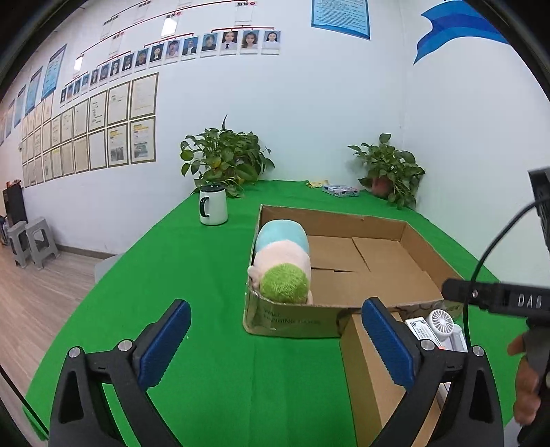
need distance point (304, 131) to the green-covered table at (206, 261)
[centimeters] Answer in JSON. Answer: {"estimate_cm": 115.5}
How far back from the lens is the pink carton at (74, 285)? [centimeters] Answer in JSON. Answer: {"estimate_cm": null}
